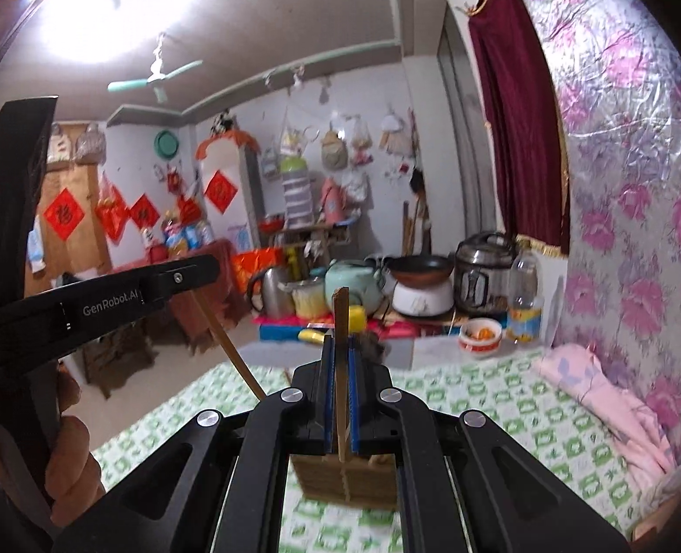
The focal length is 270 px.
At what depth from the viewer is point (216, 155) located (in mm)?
2234

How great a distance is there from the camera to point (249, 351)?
0.88 metres

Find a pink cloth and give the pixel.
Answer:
(605, 397)

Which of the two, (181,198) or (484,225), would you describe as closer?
(484,225)

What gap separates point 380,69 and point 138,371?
3.31 metres

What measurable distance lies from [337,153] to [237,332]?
1.78m

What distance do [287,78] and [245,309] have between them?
221.9 cm

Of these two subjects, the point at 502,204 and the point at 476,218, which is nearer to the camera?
the point at 502,204

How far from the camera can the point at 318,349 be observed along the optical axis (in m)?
0.83

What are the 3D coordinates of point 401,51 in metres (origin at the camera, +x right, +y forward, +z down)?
(0.514, 1.640, -1.895)

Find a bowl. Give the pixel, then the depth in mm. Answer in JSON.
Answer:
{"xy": [480, 336], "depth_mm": 637}

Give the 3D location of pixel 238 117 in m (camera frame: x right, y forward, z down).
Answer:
(-1.113, 2.405, -1.716)

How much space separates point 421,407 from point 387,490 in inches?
11.31

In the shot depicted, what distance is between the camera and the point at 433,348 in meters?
0.72

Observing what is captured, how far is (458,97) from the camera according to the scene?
1.73 meters

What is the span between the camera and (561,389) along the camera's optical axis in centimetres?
37.6

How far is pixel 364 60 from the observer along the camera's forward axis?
184.6 centimetres

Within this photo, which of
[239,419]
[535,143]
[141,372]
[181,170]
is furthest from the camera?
[181,170]

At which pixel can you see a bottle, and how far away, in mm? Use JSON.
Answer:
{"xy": [524, 301], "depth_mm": 591}

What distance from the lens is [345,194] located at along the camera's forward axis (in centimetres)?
220.4
